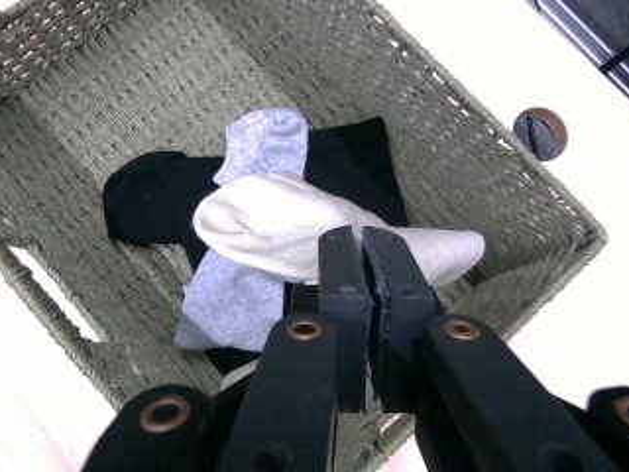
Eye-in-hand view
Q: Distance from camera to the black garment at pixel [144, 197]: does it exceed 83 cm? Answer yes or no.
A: no
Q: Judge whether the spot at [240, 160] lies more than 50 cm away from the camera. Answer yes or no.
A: no
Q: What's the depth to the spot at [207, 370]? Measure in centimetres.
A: 33
